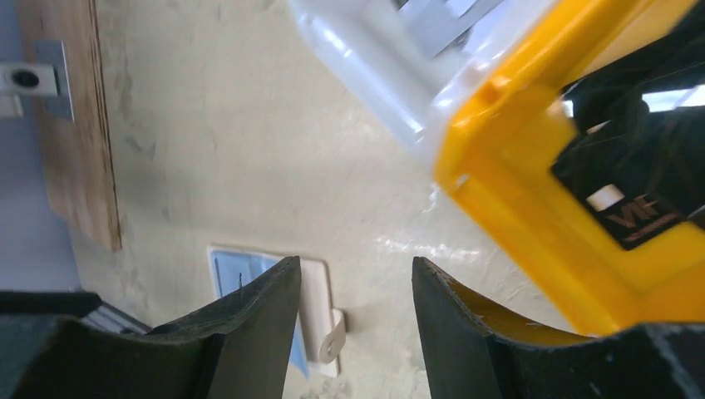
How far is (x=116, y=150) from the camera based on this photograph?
454 millimetres

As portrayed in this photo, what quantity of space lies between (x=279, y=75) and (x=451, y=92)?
0.609 feet

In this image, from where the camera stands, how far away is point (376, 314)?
10.75 inches

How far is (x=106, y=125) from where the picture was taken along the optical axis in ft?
1.49

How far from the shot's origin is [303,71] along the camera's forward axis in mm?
264

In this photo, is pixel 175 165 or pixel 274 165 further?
pixel 175 165

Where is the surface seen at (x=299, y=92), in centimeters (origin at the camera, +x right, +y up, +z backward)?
(-4.5, 8.4, -27.0)

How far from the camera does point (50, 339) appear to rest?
0.03 meters

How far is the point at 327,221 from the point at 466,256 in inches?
4.29

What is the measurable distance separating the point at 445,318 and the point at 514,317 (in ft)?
0.05

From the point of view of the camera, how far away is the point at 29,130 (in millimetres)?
572

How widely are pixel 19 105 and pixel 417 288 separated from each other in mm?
570

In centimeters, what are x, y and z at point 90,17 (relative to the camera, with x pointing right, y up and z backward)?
(-31.1, 21.6, -41.2)

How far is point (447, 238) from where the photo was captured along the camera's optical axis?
22.7 cm

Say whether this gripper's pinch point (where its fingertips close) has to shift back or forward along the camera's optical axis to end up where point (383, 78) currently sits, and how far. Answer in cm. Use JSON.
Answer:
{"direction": "forward", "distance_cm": 3.7}

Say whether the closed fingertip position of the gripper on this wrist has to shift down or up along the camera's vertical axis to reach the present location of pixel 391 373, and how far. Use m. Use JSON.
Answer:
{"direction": "down", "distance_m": 0.104}

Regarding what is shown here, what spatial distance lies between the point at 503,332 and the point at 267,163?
0.26 meters

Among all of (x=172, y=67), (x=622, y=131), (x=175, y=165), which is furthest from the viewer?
(x=175, y=165)

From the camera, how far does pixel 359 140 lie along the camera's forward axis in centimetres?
24.9

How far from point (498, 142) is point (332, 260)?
16.1 cm

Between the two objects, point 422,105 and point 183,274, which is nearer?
point 422,105

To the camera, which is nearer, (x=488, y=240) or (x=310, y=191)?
(x=488, y=240)

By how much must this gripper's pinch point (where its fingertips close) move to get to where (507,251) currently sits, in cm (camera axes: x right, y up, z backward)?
(7.3, 0.4, -2.6)

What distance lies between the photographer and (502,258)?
211 mm

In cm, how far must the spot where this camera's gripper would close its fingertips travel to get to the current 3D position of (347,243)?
12.6

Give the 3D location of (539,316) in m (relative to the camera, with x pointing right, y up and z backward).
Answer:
(0.103, -0.064, -0.205)

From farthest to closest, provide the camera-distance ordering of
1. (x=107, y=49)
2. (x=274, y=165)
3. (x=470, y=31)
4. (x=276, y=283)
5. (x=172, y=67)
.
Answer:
(x=107, y=49) → (x=172, y=67) → (x=274, y=165) → (x=470, y=31) → (x=276, y=283)
